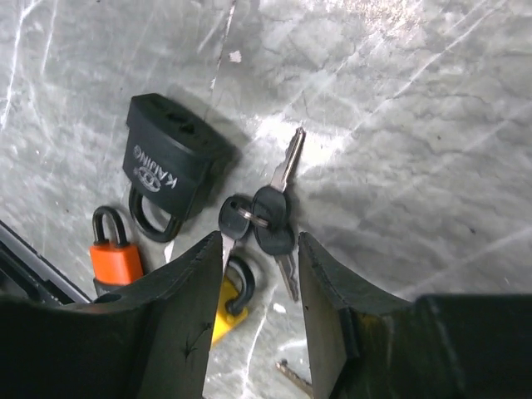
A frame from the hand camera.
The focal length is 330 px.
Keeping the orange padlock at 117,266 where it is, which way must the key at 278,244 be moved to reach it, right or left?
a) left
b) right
a) left

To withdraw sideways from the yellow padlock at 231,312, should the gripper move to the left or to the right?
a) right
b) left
a) right

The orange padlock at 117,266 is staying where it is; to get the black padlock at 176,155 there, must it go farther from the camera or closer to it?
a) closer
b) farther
b) farther

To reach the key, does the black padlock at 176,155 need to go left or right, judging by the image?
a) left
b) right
b) right

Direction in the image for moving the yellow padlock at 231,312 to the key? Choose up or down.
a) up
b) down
a) up

